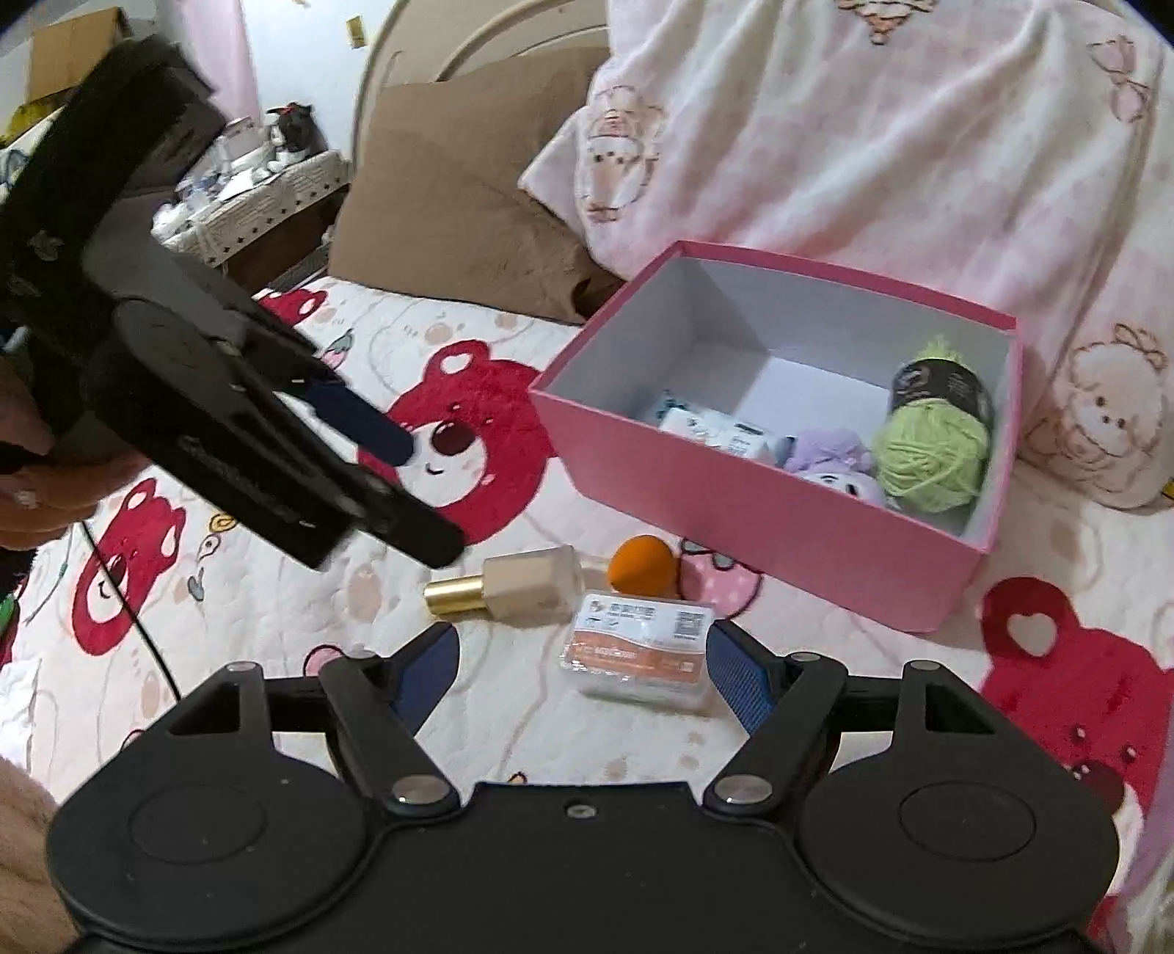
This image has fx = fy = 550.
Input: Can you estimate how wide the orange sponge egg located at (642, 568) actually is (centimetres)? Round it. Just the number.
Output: 4
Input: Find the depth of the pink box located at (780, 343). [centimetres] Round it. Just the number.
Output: 43
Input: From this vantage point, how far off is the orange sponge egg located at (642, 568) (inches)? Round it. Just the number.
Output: 13
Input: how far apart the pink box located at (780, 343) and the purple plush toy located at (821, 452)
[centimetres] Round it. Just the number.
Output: 14
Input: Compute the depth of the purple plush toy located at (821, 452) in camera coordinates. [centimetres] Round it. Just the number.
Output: 34
